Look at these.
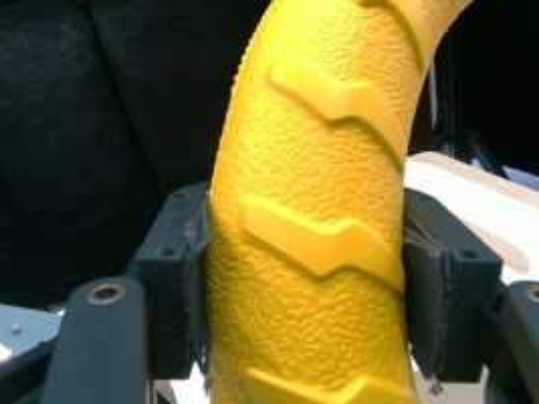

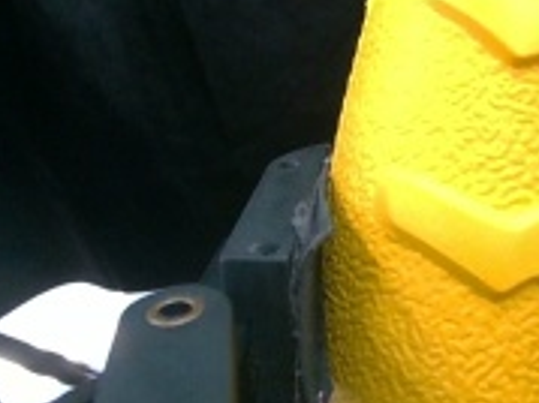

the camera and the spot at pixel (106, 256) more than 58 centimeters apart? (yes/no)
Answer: yes
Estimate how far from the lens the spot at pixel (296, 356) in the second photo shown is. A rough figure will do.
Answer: 8 centimeters
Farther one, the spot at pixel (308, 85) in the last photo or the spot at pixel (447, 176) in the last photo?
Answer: the spot at pixel (308, 85) in the last photo
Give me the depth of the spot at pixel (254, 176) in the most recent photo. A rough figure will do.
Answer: 128 centimeters
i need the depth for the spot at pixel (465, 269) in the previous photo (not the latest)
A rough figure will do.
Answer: 7 centimeters
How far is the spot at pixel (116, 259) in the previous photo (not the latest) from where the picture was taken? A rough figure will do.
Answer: 135 centimeters
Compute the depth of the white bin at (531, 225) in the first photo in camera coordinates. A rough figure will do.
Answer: 28 centimeters
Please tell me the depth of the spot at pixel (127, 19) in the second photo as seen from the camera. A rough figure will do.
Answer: 114 centimeters
